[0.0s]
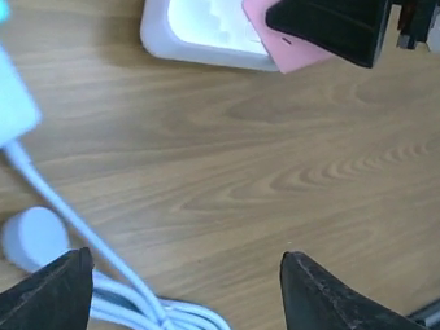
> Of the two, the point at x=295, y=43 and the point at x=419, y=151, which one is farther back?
the point at x=419, y=151
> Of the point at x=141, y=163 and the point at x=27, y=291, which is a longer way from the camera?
the point at x=141, y=163
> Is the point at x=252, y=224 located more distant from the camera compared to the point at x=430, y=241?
no
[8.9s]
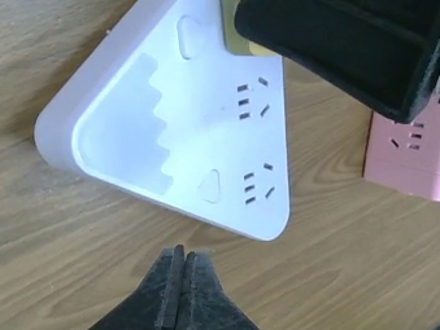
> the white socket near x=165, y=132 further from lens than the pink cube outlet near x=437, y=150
no
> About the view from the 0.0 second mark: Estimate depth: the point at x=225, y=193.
40.8 cm
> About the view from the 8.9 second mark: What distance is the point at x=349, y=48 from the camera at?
16.6 cm
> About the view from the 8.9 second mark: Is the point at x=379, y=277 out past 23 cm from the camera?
yes
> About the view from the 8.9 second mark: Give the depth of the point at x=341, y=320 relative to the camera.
36.1 cm
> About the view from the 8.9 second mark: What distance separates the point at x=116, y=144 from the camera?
19.1 cm
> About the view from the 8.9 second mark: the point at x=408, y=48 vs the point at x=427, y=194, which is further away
the point at x=427, y=194
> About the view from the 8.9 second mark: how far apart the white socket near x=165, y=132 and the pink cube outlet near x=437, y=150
16.5 cm
